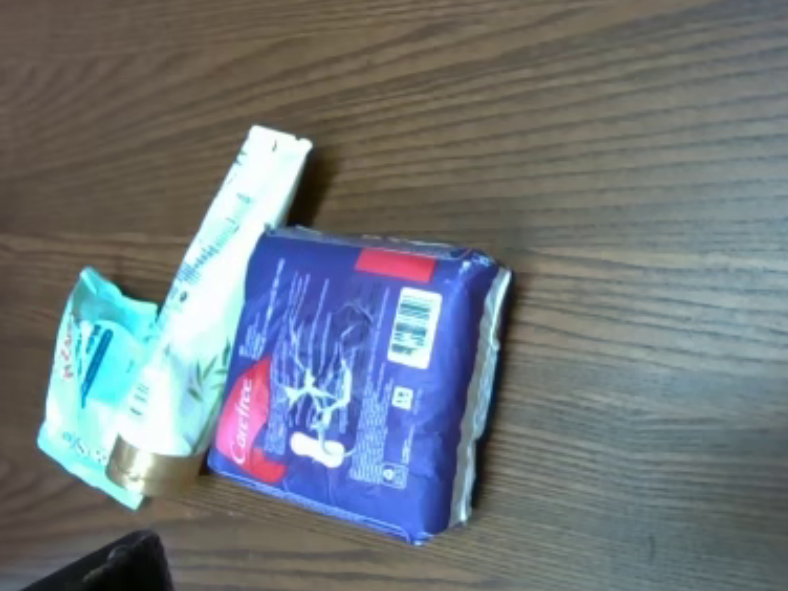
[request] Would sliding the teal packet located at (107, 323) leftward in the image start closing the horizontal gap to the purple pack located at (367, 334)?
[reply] no
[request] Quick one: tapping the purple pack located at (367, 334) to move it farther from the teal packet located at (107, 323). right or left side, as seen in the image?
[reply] left
